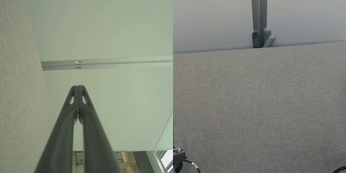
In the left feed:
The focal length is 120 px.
1. Which of the spot at (0,125) or the spot at (56,73) is the shorter distance from the camera?
spot at (0,125)
2. Depth of the spot at (146,67) minus depth of the spot at (93,39)? (in cm) Digits only.
10.7
3. is the spot at (23,50) more distant from the lens than the spot at (110,122)
Nope
4. Where along the depth axis is the spot at (118,44), counting from the camera? (in cm) Digits only.
69.2
